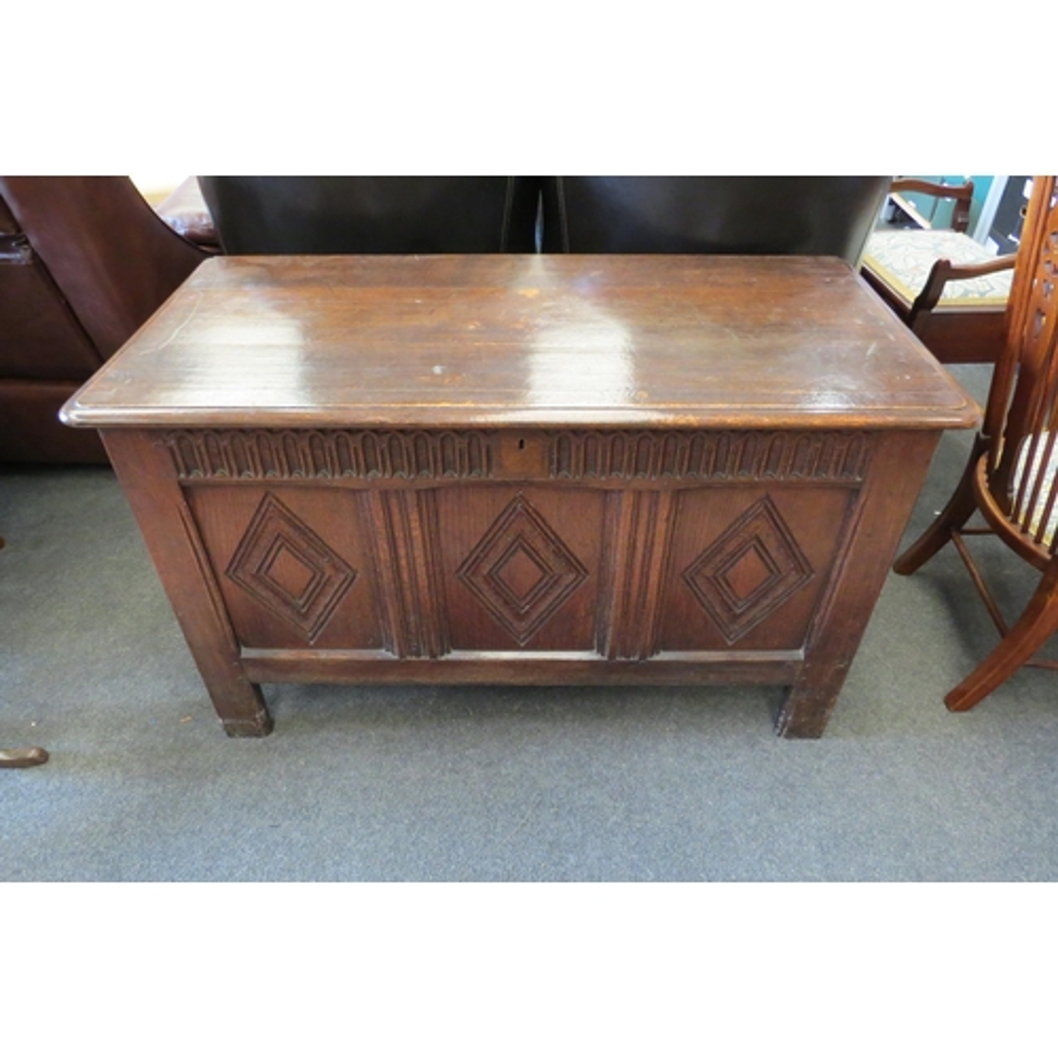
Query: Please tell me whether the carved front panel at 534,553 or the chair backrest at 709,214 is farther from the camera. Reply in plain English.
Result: The chair backrest is further.
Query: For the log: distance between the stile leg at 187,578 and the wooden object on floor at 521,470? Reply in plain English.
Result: Around 1.8 ft, point to point.
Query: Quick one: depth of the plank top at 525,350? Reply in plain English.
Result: 4.3 ft.
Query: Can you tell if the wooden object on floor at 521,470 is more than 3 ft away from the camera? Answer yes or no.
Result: Yes
